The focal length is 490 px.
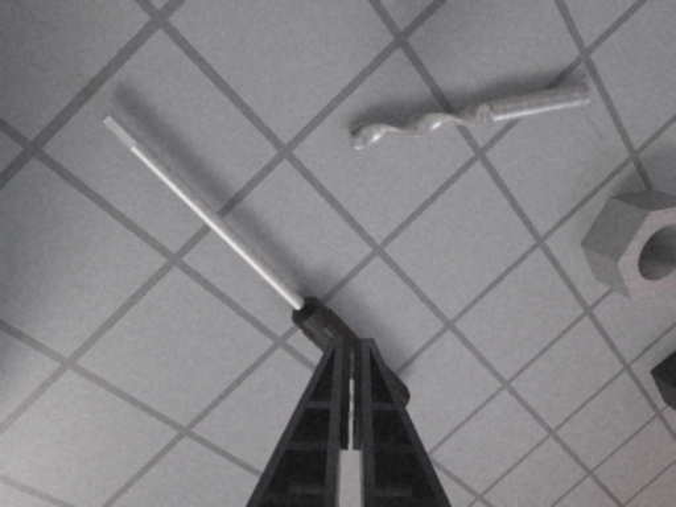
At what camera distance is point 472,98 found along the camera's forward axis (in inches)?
6.65

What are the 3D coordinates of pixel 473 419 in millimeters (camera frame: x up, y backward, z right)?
(-78, -232, 64)

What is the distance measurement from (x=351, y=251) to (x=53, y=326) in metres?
0.10

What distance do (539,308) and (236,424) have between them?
0.14m

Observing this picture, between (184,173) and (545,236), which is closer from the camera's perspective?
(184,173)

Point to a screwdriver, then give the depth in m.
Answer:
(304, 306), 0.170 m

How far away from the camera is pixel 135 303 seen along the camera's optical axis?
0.16 meters

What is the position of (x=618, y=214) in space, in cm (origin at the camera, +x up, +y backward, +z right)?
(1.6, -19.7, 11.2)

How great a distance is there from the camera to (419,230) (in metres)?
0.18

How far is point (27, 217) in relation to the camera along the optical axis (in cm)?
14.3

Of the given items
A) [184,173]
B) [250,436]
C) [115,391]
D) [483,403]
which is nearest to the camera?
[184,173]

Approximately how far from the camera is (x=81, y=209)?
147 mm

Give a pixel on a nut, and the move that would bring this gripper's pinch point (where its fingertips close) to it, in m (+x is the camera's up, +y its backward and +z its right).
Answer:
(626,239), offset (0.031, -0.071, 0.108)

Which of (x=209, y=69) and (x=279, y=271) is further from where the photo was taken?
(x=279, y=271)

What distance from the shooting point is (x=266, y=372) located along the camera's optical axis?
18.8 centimetres

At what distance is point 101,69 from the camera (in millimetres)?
134

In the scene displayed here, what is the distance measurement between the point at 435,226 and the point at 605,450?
0.18m

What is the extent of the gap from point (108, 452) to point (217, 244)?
0.09 meters

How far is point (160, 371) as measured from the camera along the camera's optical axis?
17.5 centimetres
